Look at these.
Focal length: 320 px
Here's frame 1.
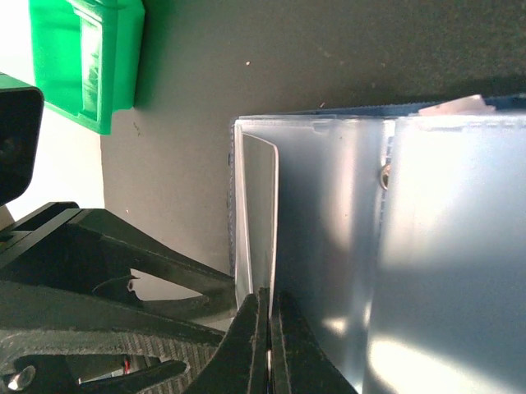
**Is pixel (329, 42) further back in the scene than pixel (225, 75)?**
no

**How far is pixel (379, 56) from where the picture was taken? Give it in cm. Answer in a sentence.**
Measured from the camera, pixel (379, 56) is 7.5 cm away.

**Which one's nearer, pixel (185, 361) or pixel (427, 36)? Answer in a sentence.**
In the depth comparison of pixel (185, 361) and pixel (427, 36), the closer one is pixel (427, 36).

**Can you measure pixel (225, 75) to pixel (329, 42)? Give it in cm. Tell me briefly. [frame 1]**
Straight-line distance, pixel (225, 75) to pixel (329, 42): 6.5 cm.

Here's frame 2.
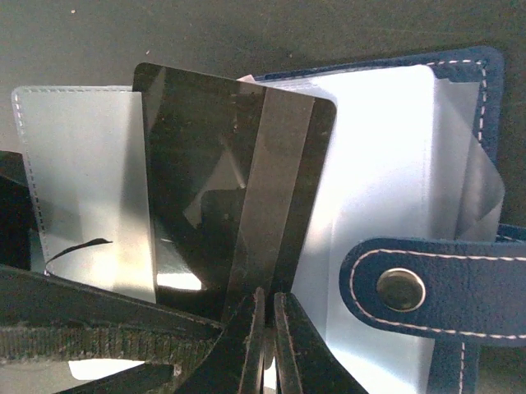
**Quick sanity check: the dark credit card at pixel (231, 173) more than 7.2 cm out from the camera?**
yes

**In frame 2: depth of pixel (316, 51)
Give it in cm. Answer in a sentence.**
The z-distance from the camera to pixel (316, 51) is 9.2 cm.

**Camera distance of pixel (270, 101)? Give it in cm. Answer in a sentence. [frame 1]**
The estimated depth of pixel (270, 101) from the camera is 11.5 cm.

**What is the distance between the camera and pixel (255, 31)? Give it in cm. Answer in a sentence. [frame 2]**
The distance between the lens and pixel (255, 31) is 9.9 cm.

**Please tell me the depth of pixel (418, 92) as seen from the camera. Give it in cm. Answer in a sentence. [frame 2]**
Pixel (418, 92) lies at roughly 7.7 cm from the camera.

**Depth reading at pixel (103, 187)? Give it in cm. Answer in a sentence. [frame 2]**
Pixel (103, 187) is at a depth of 9.7 cm.

